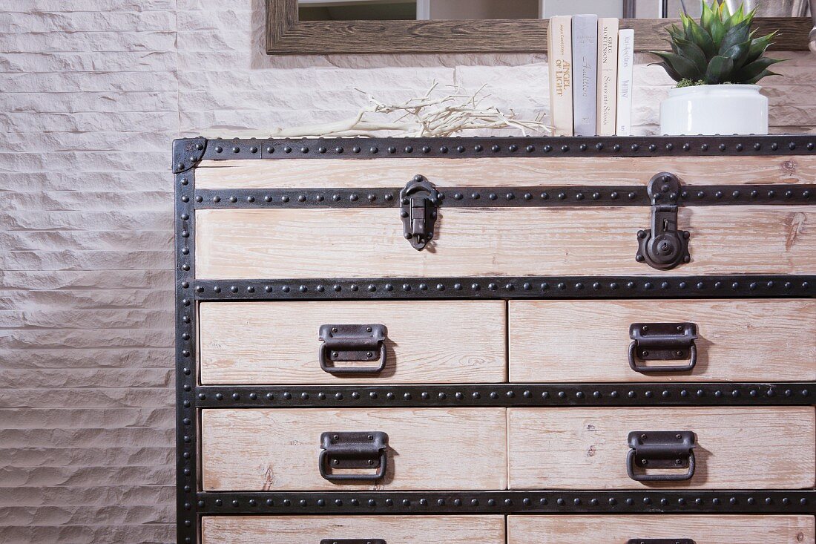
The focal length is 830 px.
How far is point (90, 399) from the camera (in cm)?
192.5
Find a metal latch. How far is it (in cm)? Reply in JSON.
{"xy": [663, 227], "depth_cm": 139.0}
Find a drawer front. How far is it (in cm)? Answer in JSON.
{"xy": [407, 447], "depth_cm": 140.7}
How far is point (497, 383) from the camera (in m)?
1.41
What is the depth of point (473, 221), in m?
1.41
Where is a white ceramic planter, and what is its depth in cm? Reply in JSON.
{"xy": [714, 110], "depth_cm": 149.4}
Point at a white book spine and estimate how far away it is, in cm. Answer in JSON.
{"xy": [585, 73], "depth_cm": 157.0}
